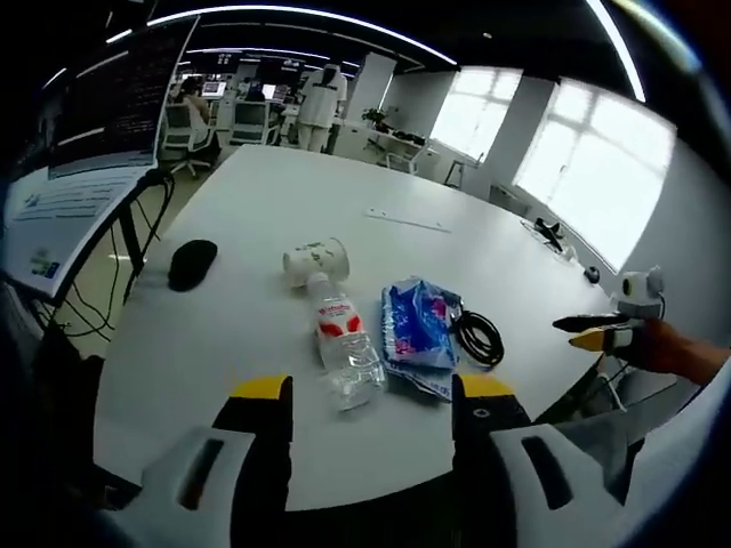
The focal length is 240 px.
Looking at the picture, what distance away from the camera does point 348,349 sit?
0.780 feet

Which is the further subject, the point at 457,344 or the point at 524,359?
the point at 524,359

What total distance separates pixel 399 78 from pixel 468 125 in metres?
3.613

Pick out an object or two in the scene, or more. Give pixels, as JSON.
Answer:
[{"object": "water bottle", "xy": [343, 343]}]

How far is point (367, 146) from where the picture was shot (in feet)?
10.560

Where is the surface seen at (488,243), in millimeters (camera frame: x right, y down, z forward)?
(406, -102, 784)

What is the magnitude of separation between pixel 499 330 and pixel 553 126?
3.163m

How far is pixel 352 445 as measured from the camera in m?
0.199

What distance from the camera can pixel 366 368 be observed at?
235 mm

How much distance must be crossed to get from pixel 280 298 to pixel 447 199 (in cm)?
96.1

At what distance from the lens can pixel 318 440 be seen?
193mm

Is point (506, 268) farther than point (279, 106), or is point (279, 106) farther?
point (279, 106)

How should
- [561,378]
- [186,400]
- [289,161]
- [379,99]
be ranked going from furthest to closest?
1. [379,99]
2. [289,161]
3. [561,378]
4. [186,400]

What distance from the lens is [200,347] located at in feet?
0.709

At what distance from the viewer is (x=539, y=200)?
2.300 m

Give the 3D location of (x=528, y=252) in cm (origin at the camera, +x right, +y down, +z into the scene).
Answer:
(69.7, -8.8, 92.4)

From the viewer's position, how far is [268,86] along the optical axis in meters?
2.307

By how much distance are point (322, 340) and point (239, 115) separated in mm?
2876
